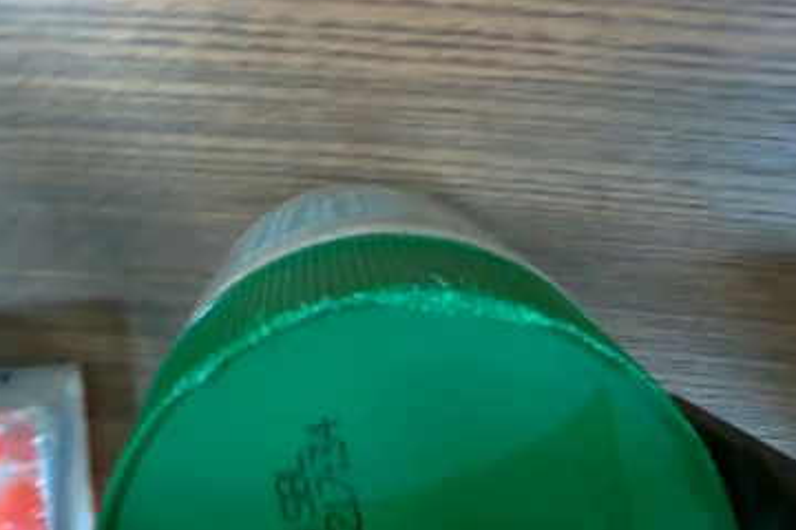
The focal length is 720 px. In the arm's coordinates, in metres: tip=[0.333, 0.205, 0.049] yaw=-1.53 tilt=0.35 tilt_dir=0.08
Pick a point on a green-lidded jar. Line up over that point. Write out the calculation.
Green-lidded jar: at (401, 418)
Going straight down, the gripper lands at: (291, 429)
Offset right in the picture ≈ 0.011 m
Offset up in the picture ≈ 0.013 m
Picture right, in the arm's axes = (cos(yaw), sin(yaw)) = (cos(-1.53), sin(-1.53)) = (0.041, -0.999)
Picture up, in the arm's axes = (-sin(yaw), cos(yaw)) = (0.999, 0.041)
Move = offset right · picture right + offset up · picture up = 0.011 · (0.041, -0.999) + 0.013 · (0.999, 0.041) = (0.013, -0.010) m
Goal = tip + move = (0.333, 0.205) + (0.013, -0.010) = (0.346, 0.195) m
Distance to move = √(0.013² + (-0.010)²) = 0.016 m
Lined up before moving (within 0.02 m)? 0.016 < 0.02, so yes
